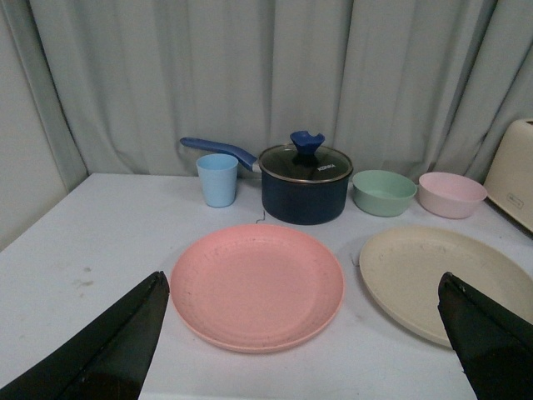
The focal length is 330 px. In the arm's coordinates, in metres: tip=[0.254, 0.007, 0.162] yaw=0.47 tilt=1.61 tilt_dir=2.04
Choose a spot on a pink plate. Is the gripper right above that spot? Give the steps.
Pink plate: at (258, 287)
Spot straight below the gripper: below the image
Error right in the image: about -0.009 m
Error up in the image: about 0.269 m
Image right, in the arm's axes = (cos(yaw), sin(yaw)) = (cos(0.47), sin(0.47)) = (0.892, 0.453)
Image up, in the arm's axes = (-sin(yaw), cos(yaw)) = (-0.453, 0.892)
Move = error right * image right + error up * image up = -0.009 * (0.892, 0.453) + 0.269 * (-0.453, 0.892) = (-0.130, 0.236) m
New position = tip + move = (0.254, 0.007) + (-0.130, 0.236) = (0.124, 0.243) m
Length of the move = sqrt((-0.130)^2 + 0.236^2) = 0.269 m
Lined up (within 0.02 m)? 0.269 >= 0.02, so no
